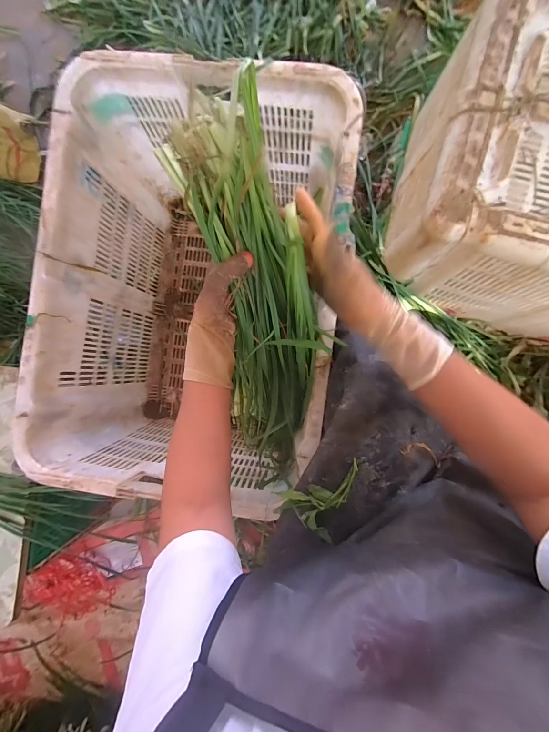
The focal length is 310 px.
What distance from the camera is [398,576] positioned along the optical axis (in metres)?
0.243

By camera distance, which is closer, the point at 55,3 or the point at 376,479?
the point at 376,479

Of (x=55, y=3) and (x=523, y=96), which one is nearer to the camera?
(x=523, y=96)

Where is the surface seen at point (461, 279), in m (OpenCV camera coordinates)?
(0.336, -0.156, 0.557)

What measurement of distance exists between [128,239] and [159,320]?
0.729ft

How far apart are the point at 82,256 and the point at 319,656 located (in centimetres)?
63.5

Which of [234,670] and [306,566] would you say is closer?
[234,670]

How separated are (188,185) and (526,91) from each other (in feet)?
1.665

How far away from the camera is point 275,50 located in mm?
768

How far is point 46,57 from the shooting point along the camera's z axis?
0.898 metres

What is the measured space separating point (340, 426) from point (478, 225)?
1.159 feet

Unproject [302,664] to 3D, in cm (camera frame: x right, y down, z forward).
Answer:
(1.7, 18.5, 19.2)

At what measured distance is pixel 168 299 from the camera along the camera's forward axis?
0.852 m

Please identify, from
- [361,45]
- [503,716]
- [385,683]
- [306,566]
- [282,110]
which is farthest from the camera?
[361,45]

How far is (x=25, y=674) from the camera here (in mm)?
867

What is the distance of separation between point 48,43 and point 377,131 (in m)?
0.980

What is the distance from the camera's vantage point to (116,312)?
679 mm

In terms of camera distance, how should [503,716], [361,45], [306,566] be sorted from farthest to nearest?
[361,45], [306,566], [503,716]

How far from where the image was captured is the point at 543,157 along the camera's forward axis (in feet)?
1.462

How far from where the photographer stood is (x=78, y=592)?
82.3 centimetres

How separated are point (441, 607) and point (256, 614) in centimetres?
13.7

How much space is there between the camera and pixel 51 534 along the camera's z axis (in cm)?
58.7

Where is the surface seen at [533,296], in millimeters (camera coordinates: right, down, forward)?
(454, -122, 543)
